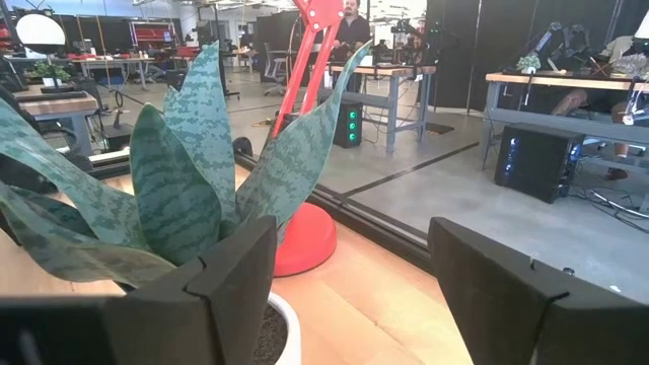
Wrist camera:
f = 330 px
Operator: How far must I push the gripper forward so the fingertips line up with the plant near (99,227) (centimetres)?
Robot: Around 3.1 centimetres.
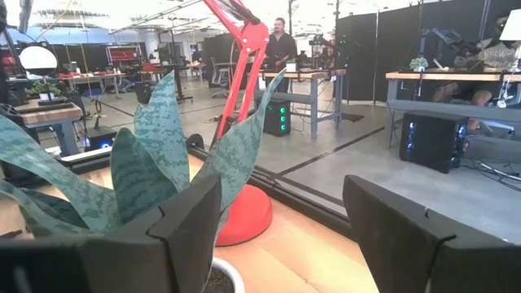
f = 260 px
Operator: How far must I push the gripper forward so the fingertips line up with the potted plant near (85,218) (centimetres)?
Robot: Around 3.0 centimetres.
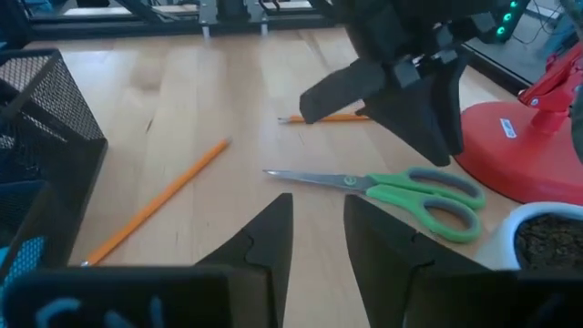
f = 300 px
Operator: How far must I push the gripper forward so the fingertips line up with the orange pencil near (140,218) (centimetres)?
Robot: Around 10.5 centimetres.
